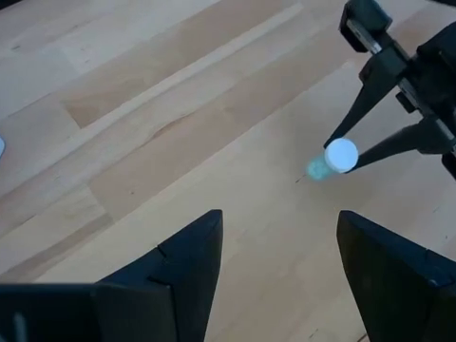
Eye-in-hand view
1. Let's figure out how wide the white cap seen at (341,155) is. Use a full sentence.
The white cap seen at (341,155) is roughly 28 mm across.
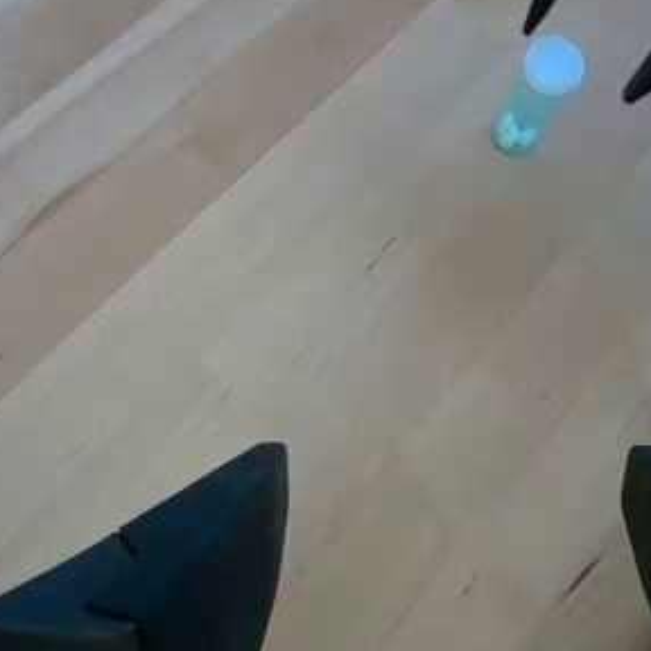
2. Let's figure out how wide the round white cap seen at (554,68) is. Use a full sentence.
The round white cap seen at (554,68) is roughly 27 mm across.
